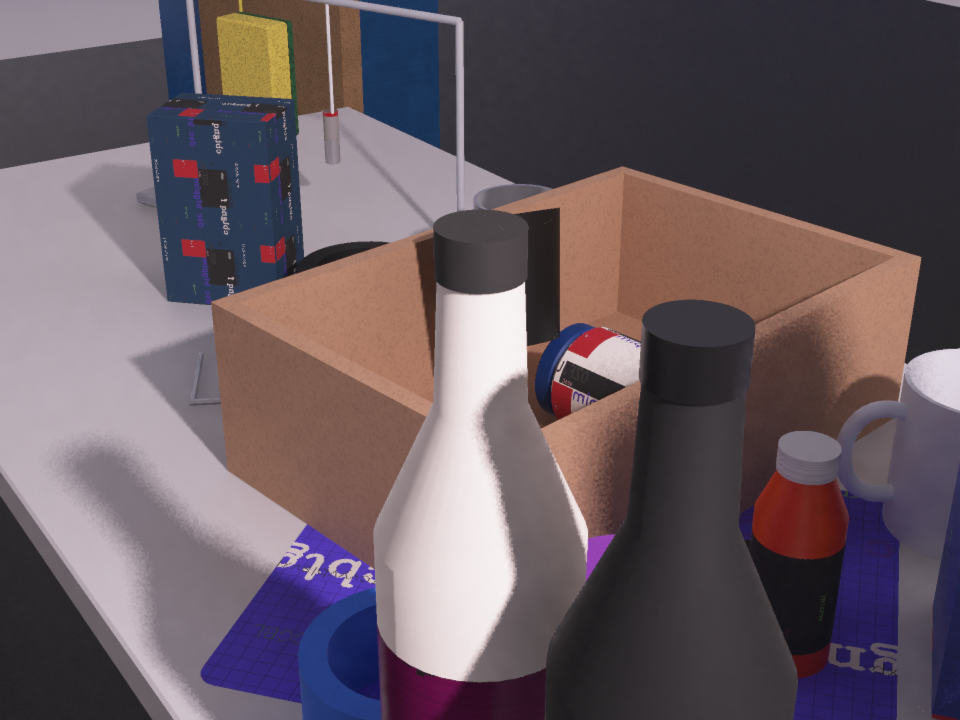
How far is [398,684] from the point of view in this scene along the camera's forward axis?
0.469 m

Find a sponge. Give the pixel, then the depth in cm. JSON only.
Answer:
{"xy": [257, 57], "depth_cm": 121.4}

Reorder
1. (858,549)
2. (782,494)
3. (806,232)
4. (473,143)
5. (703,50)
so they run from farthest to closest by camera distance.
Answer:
(703,50), (473,143), (806,232), (858,549), (782,494)

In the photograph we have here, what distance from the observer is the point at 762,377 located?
0.781 meters

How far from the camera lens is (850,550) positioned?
78.1 cm

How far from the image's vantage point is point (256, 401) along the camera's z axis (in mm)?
805

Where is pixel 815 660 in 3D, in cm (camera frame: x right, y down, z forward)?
(17.1, 15.4, 67.8)

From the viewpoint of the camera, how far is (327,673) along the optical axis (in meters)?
0.610

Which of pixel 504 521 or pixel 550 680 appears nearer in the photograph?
pixel 550 680

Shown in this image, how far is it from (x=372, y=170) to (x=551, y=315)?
0.602 meters

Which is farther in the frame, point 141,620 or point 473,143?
point 473,143

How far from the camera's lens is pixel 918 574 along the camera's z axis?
0.761m

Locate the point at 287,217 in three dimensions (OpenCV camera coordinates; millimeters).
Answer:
(-158, -117, 1085)

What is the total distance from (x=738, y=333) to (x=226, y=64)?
98.4 cm

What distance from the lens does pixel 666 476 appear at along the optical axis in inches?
14.17

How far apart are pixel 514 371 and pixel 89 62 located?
4.726m

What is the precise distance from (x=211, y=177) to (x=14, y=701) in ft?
3.290

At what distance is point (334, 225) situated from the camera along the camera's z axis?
126.3 centimetres
